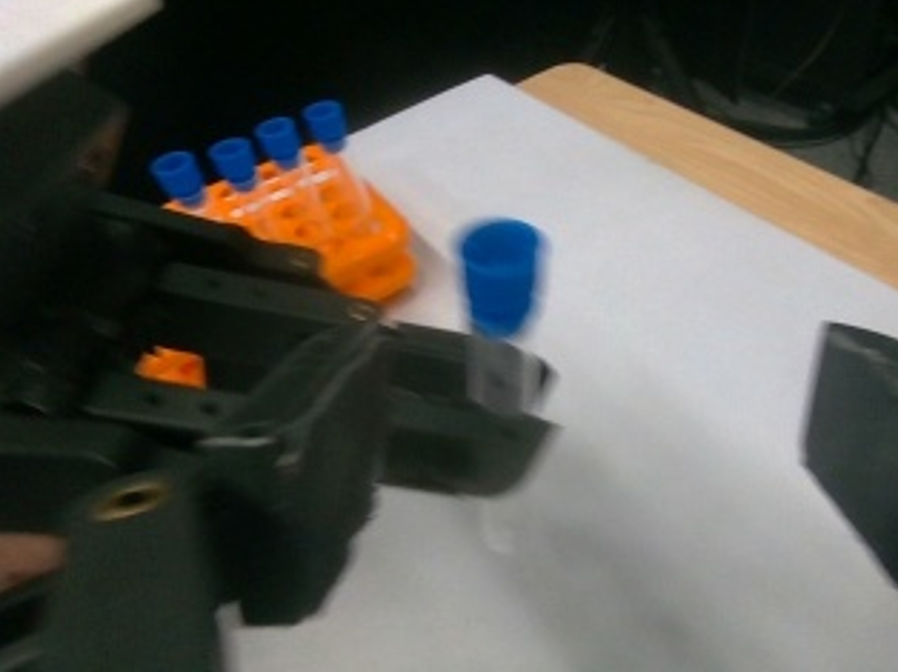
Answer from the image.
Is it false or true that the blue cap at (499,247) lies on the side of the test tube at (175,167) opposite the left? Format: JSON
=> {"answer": "true"}
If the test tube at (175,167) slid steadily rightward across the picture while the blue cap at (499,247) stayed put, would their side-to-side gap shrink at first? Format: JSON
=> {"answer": "yes"}
